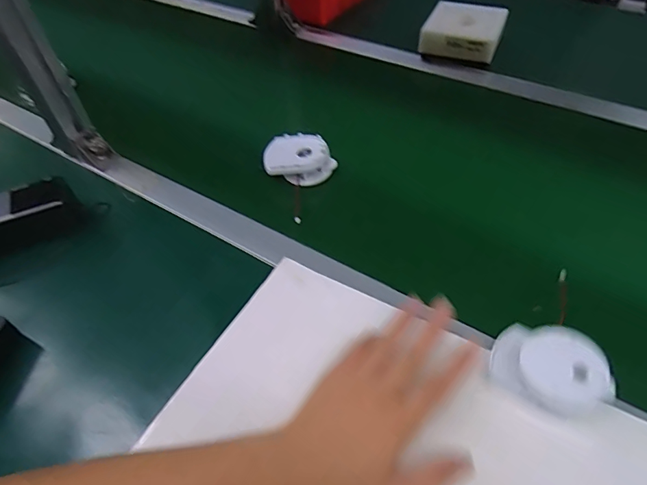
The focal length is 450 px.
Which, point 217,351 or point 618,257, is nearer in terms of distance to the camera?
point 217,351

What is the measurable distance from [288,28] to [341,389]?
706 millimetres

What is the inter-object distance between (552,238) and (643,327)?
0.175m

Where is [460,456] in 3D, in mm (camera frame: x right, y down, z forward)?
(103, 161, 341)

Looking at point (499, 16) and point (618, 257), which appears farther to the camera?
point (499, 16)

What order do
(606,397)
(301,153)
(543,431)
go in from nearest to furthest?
(606,397)
(543,431)
(301,153)

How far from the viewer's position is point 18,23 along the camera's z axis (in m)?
0.495

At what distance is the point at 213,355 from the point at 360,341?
142 mm

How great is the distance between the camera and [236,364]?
0.422 m

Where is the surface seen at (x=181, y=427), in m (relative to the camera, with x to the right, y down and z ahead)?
(-0.122, 0.160, 0.391)

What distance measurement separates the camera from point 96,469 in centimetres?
30.5

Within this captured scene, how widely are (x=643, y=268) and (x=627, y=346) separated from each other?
116 millimetres

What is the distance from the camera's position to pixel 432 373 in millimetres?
354

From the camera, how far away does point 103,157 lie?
0.613 m

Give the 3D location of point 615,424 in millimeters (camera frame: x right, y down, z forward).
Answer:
(240, 150, 372)

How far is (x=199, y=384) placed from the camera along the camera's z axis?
0.407 m

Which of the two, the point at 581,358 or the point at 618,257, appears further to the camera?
the point at 618,257

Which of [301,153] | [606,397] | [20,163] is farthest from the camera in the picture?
[20,163]

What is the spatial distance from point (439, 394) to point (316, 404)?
0.093 m

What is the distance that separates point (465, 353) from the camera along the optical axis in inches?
13.95

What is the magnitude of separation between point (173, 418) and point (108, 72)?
2.792 feet

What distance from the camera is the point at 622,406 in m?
0.380

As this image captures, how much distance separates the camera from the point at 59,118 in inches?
22.72
